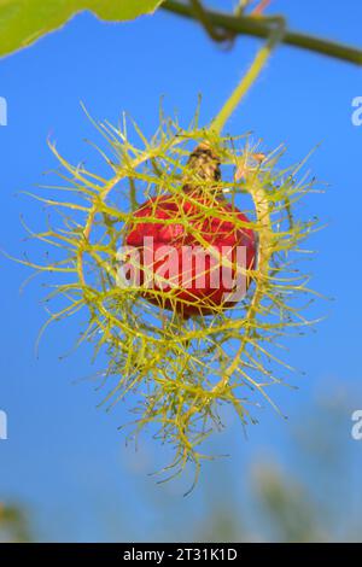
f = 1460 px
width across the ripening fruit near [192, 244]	0.7 inches
